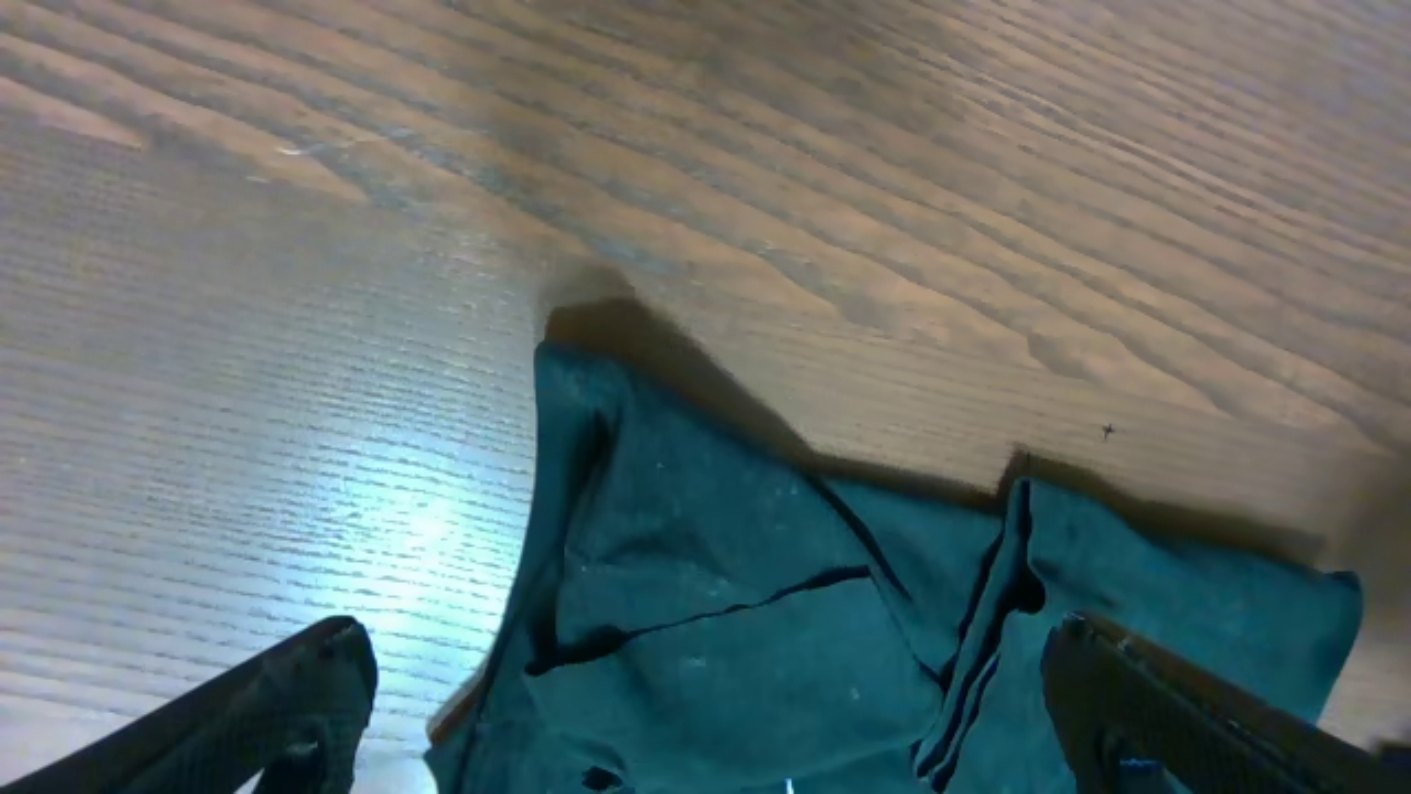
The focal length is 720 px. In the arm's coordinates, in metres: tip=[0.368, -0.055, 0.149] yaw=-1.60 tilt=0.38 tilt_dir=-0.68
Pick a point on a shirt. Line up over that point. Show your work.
Shirt: pixel (885, 640)
Going straight down, the gripper lands at: (604, 440)
Gap right in the picture: about 0.101 m
Gap up in the picture: about -0.079 m
Picture right, in the arm's axes = (cos(yaw), sin(yaw)) = (cos(-1.60), sin(-1.60)) = (-0.029, -1.000)
Picture up, in the arm's axes = (-sin(yaw), cos(yaw)) = (1.000, -0.029)
Move = gap right * picture right + gap up * picture up = 0.101 * (-0.029, -1.000) + (-0.079) * (1.000, -0.029) = (-0.082, -0.099) m
New position = tip + move = (0.368, -0.055) + (-0.082, -0.099) = (0.286, -0.154) m
Length of the move = sqrt((-0.082)^2 + (-0.099)^2) = 0.129 m
Lined up to begin with (within 0.02 m)? 0.129 >= 0.02, so no
